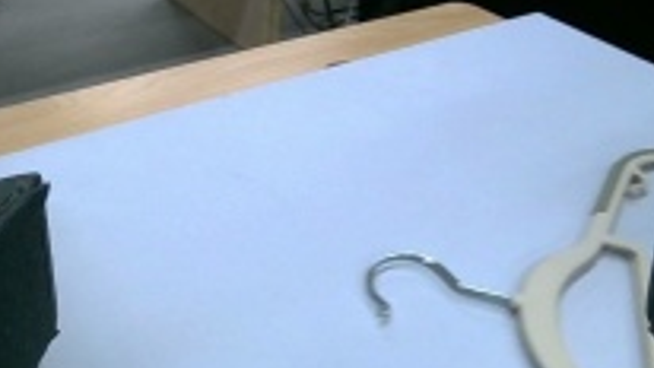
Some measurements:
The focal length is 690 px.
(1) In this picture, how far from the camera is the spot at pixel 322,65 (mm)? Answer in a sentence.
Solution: Along the camera's viewing axis, the spot at pixel 322,65 is 641 millimetres out.
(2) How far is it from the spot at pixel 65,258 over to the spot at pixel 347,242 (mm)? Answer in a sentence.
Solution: The distance separating the spot at pixel 65,258 and the spot at pixel 347,242 is roughly 161 millimetres.
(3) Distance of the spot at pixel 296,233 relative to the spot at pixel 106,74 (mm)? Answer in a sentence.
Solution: The 3D distance between the spot at pixel 106,74 and the spot at pixel 296,233 comes to 1490 millimetres.
